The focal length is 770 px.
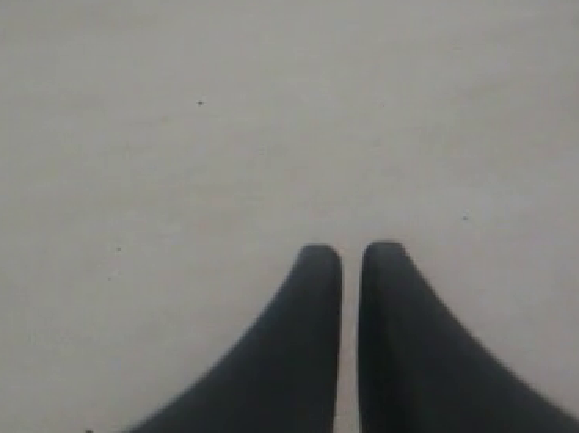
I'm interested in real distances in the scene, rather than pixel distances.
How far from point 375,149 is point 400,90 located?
0.062 m

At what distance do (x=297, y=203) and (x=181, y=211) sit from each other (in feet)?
0.200

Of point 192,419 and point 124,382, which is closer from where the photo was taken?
point 192,419

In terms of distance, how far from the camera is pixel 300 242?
0.384 m

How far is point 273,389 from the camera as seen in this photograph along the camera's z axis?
0.250ft

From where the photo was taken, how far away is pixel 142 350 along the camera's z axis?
34.7 centimetres

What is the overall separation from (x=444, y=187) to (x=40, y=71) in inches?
11.88

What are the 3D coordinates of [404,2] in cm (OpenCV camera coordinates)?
(8.6, -16.1, 56.5)

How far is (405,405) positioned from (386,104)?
1.332 feet

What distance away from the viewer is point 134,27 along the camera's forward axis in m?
0.581

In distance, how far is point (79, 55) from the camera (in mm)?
555

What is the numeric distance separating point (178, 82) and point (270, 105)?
0.238 ft

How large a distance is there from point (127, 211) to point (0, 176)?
8.7 cm

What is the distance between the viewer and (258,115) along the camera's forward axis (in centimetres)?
47.1

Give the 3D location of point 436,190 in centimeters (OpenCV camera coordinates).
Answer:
(7.7, -1.3, 40.0)

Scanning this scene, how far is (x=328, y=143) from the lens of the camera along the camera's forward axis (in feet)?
1.447

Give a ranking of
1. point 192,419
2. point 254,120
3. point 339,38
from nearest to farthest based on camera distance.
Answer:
point 192,419
point 254,120
point 339,38

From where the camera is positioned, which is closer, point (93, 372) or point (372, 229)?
point (93, 372)

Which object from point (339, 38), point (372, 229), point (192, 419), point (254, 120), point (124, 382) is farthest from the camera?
point (339, 38)

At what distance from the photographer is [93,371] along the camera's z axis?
34.3 cm

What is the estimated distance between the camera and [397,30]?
1.748 feet

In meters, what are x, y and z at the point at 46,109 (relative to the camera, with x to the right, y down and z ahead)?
(-0.154, -0.069, 0.504)

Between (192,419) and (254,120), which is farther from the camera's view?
(254,120)
